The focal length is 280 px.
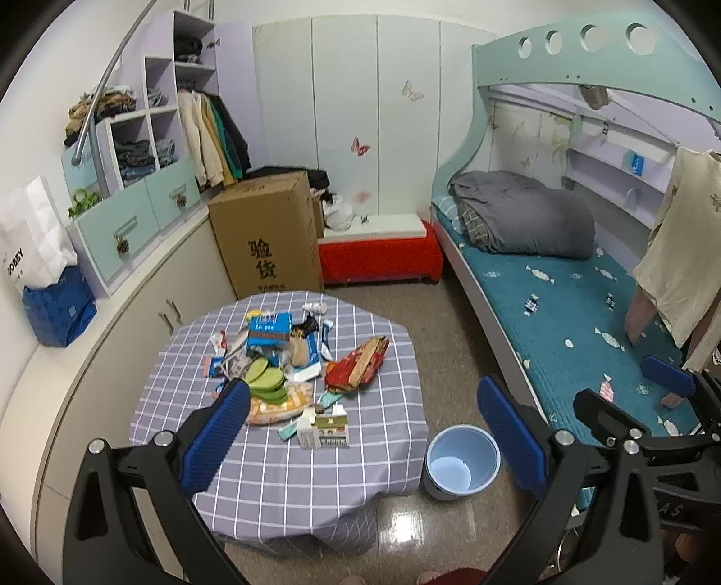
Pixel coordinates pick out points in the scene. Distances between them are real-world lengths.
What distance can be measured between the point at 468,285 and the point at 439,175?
881 millimetres

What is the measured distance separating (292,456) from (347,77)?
1.878 metres

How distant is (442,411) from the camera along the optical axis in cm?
115.0

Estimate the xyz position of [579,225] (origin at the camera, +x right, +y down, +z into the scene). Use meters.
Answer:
(1.251, -0.438, 1.198)

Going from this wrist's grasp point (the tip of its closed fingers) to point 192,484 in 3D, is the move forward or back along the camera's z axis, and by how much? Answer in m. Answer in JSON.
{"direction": "back", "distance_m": 0.072}

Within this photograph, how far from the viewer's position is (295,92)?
4.410 ft

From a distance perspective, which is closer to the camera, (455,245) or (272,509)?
(272,509)

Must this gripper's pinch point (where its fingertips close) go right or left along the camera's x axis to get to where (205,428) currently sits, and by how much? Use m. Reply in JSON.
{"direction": "left", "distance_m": 0.053}

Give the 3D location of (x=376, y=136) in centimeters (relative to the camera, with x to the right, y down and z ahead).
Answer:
(8.4, -106.5, 157.0)

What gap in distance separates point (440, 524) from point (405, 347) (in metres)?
0.794

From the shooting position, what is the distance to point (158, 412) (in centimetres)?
41.7

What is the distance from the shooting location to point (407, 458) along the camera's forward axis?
0.382 metres

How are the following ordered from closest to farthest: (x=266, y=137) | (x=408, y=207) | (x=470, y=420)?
1. (x=470, y=420)
2. (x=266, y=137)
3. (x=408, y=207)

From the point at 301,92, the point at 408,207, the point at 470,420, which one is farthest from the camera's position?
the point at 408,207

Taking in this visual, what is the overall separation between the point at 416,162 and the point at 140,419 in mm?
1934

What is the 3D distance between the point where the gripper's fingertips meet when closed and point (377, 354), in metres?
0.333

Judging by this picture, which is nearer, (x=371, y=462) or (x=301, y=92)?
(x=371, y=462)

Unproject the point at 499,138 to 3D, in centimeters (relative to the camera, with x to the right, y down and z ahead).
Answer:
(96.1, -114.3, 152.8)

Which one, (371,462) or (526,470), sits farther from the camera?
(371,462)

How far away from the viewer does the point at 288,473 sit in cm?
35.2

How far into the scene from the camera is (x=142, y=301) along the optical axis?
2.327 ft

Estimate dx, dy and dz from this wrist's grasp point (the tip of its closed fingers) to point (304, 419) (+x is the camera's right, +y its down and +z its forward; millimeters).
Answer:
(-85, 138, 241)

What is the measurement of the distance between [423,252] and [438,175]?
0.573m

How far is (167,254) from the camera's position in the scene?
851 mm

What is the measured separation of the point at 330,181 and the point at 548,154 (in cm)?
169.0

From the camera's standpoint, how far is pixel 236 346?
47.9 centimetres

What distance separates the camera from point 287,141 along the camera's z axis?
1.553 metres
